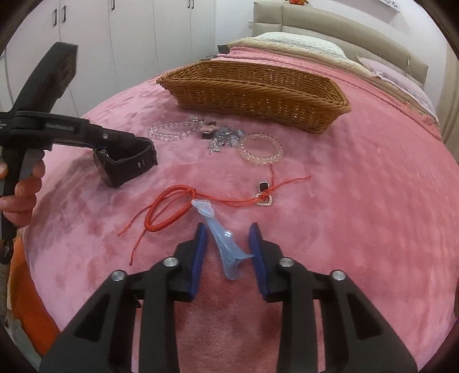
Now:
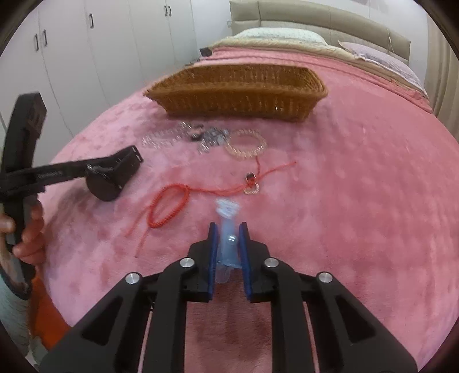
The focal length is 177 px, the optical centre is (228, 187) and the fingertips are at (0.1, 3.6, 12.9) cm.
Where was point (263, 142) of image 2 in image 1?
[279, 150]
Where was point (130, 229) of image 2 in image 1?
[125, 227]
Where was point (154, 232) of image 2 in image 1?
[151, 236]
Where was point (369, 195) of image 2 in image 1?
[380, 219]
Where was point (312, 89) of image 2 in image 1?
[334, 101]
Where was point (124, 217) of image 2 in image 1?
[119, 213]
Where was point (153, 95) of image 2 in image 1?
[166, 84]
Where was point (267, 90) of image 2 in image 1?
[289, 95]
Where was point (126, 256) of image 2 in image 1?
[117, 258]
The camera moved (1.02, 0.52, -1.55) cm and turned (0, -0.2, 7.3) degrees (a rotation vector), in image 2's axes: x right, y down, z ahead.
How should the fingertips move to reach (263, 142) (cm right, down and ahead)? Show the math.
Same point in image 1: (279, 150)
Lens distortion: small
With the camera's turn undone = (279, 150) rotated by (0, 0.2, -7.3) degrees = (275, 144)
Disparity in x = 275 − 263 = 12 px
Pixels from centre = 275 − 228 = 47 px
Depth = (focal length × move right − pixels from centre × move ahead) / disparity = (177 × 1.02 − 47 × (-1.55)) / 12 = (180.54 − (-72.85)) / 12 = 253.39 / 12 = 21.1 cm
Right of the camera ≈ 4.3 cm
Down from the camera ≈ -5.5 cm
From the fingertips = (right, down, depth) − fingertips = (4.3, -5.5, 21.1) − (0.1, 3.6, 12.9) = (4.2, -9.1, 8.2) cm
Between the fingers? no
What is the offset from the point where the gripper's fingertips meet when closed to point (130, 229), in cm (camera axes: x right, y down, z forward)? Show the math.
Same point in image 1: (125, 227)
Lens distortion: too large to triangulate
Estimated depth ≈ 14.2 cm
Right of the camera ≈ -9.0 cm
Down from the camera ≈ 3.9 cm
From the fingertips = (right, down, depth) − fingertips = (-9.0, 3.9, 14.2) − (0.1, 3.6, 12.9) = (-9.1, 0.3, 1.3) cm
Between the fingers? no
